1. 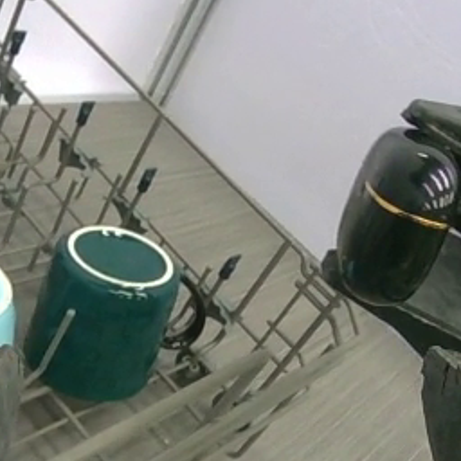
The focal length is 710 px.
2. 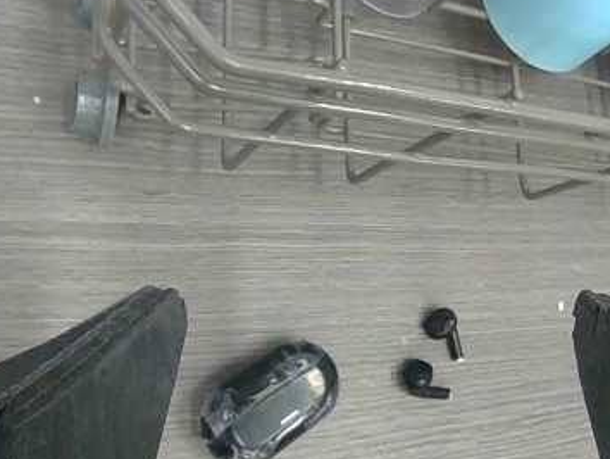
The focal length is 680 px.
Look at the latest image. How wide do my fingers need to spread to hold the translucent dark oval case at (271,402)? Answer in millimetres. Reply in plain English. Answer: It's about 37 mm across.
